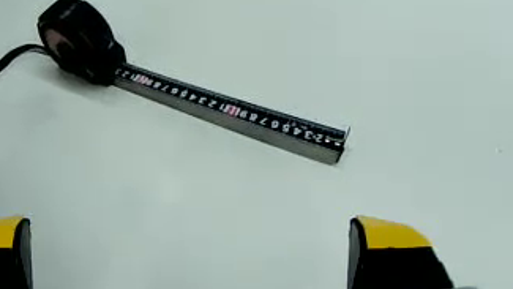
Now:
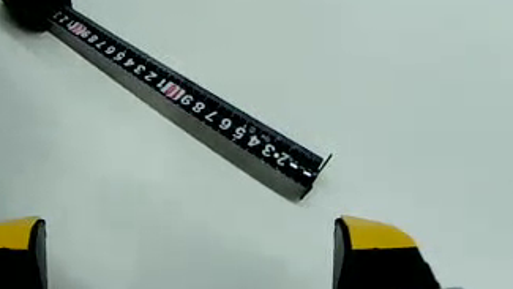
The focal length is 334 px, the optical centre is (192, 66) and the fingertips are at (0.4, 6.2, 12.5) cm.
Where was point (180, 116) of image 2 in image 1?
[242, 126]
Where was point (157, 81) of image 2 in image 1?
[218, 106]
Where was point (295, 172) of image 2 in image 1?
[330, 144]
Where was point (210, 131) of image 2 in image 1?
[266, 131]
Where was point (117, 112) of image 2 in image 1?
[186, 136]
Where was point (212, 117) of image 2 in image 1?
[265, 122]
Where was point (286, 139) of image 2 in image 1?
[317, 125]
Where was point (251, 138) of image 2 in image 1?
[295, 129]
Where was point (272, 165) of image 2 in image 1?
[313, 143]
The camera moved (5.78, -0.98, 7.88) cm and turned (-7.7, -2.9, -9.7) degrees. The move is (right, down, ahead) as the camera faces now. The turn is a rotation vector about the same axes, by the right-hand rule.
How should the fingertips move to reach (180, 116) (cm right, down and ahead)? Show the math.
Same point in image 1: (242, 126)
Lens distortion: small
Without the rotation = (242, 126) rotated by (7.7, 2.9, 9.7) degrees = (251, 90)
Parallax in x = 251 - 180 = 71 px
Pixels from centre = 251 - 192 = 59 px
Depth = (focal length * move right - pixels from centre * move ahead) / parallax = (334 * 5.78 - 59 * 7.88) / 71 = (1930.52 - 464.92) / 71 = 1465.6 / 71 = 20.6 cm
Right of the camera = (x - centre x) * depth / focal length = (180 - 192) * 20.6 / 334 = -0.7 cm
Down from the camera = (y - centre y) * depth / focal length = (116 - 66) * 20.6 / 334 = 3.1 cm
From the fingertips = (right, down, depth) - fingertips = (-0.7, 3.1, 20.6) - (0.4, 6.2, 12.5) = (-1.1, -3.1, 8.1) cm
Is that point where the fingertips would close? no
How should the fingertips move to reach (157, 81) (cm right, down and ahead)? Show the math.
Same point in image 1: (218, 106)
Lens distortion: small
Without the rotation = (218, 106) rotated by (7.7, 2.9, 9.7) degrees = (231, 66)
Parallax in x = 231 - 157 = 74 px
Pixels from centre = 231 - 192 = 39 px
Depth = (focal length * move right - pixels from centre * move ahead) / parallax = (334 * 5.78 - 39 * 7.88) / 74 = (1930.52 - 307.32) / 74 = 1623.2 / 74 = 21.9 cm
Right of the camera = (x - centre x) * depth / focal length = (157 - 192) * 21.9 / 334 = -2.3 cm
Down from the camera = (y - centre y) * depth / focal length = (81 - 66) * 21.9 / 334 = 1.0 cm
From the fingertips = (right, down, depth) - fingertips = (-2.3, 1.0, 21.9) - (0.4, 6.2, 12.5) = (-2.7, -5.2, 9.4) cm
Is that point where the fingertips would close? no
